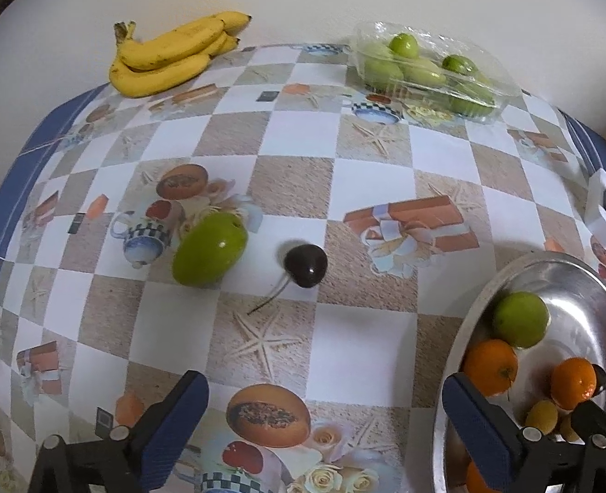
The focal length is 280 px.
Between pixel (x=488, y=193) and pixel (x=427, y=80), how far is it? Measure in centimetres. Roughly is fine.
13
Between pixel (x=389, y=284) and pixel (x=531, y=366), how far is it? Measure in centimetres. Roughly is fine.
13
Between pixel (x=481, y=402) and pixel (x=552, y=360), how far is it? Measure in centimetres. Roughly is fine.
15
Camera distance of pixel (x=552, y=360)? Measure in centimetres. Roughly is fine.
14
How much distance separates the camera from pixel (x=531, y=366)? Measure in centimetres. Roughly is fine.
14
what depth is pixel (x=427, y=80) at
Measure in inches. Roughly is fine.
9
